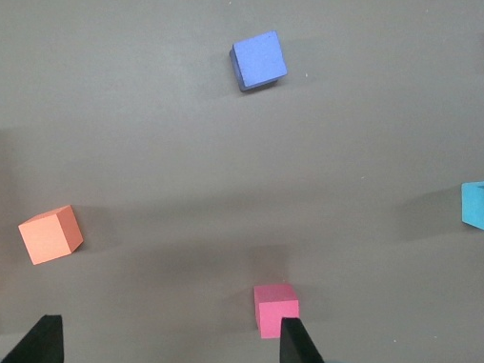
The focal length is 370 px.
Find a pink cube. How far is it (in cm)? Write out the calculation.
Location: (276, 301)
Edge pixels: (255, 312), (298, 309)
Apparent span = sqrt((298 - 255)**2 + (312 - 309)**2) = 43 px
Actual span ~ 6.3 cm
Depth = focal length * actual span / apparent span = 370 * 6.3 / 43 = 54.2 cm
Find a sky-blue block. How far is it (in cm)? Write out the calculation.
Location: (257, 60)
Edge pixels: (251, 38), (265, 83)
Apparent span = sqrt((265 - 251)**2 + (83 - 38)**2) = 47 px
Actual span ~ 6.0 cm
Depth = focal length * actual span / apparent span = 370 * 6.0 / 47 = 47.2 cm
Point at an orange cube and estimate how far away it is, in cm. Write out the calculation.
Location: (52, 236)
Edge pixels: (25, 244), (77, 226)
Apparent span = sqrt((77 - 25)**2 + (244 - 226)**2) = 55 px
Actual span ~ 7.8 cm
Depth = focal length * actual span / apparent span = 370 * 7.8 / 55 = 52.5 cm
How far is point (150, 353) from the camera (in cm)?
62.3
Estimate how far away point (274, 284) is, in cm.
59.8
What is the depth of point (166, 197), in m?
0.576
